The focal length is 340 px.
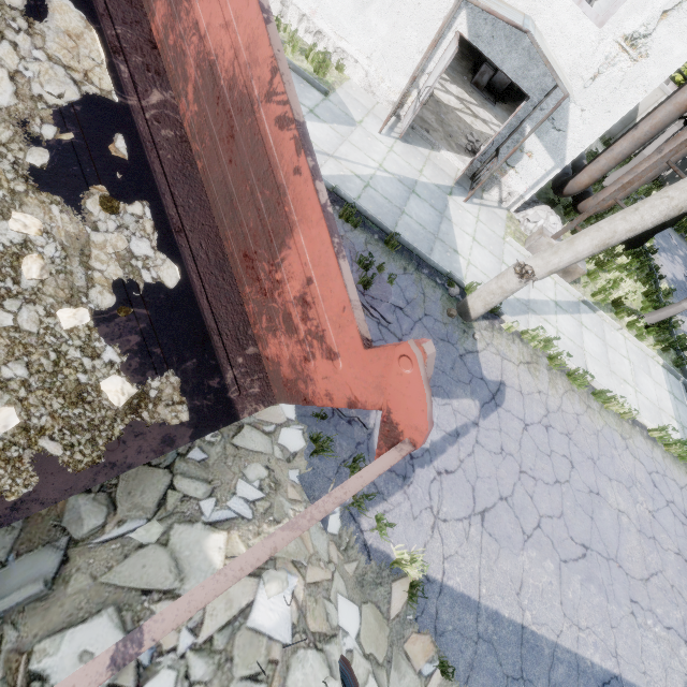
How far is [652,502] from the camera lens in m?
7.44

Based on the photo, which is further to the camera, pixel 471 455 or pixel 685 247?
pixel 685 247

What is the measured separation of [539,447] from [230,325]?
6314mm

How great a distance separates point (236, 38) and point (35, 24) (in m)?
1.51

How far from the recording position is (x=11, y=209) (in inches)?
82.4

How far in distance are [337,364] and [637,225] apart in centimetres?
530

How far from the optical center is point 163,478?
10.9 ft

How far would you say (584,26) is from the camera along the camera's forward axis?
7.44 metres

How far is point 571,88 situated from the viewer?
7.69 metres

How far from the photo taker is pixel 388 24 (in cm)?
851

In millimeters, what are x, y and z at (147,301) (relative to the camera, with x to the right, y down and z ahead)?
(-1429, -309, 2506)

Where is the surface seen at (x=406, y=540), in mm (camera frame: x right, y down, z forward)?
(826, 2592, 4520)

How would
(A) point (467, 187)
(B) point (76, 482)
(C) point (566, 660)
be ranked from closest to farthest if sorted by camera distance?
(B) point (76, 482), (C) point (566, 660), (A) point (467, 187)

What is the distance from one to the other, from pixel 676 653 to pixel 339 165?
1097 cm

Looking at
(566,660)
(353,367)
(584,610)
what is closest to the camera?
(353,367)

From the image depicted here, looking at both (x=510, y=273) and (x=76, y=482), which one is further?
(x=510, y=273)

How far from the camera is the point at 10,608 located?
8.16 feet

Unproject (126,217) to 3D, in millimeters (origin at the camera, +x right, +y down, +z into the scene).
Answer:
(-1552, -901, 2453)

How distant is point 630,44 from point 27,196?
36.7 feet

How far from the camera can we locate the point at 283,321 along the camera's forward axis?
98.1 inches

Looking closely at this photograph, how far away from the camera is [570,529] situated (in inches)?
235

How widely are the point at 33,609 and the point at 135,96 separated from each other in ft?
12.7
